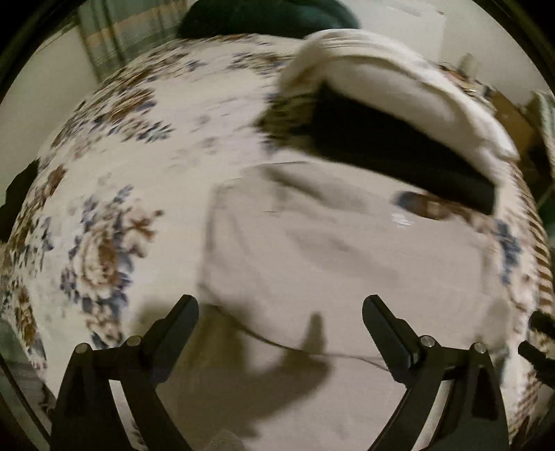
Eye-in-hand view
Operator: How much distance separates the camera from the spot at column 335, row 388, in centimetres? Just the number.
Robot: 17.3
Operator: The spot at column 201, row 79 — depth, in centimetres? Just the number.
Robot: 45.3
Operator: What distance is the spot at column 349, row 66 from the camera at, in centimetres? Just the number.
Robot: 18.1
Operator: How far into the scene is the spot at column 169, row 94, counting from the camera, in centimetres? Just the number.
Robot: 42.6
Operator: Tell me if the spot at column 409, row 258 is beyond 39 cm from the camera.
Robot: no
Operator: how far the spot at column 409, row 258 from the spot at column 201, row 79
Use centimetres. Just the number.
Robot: 64.4
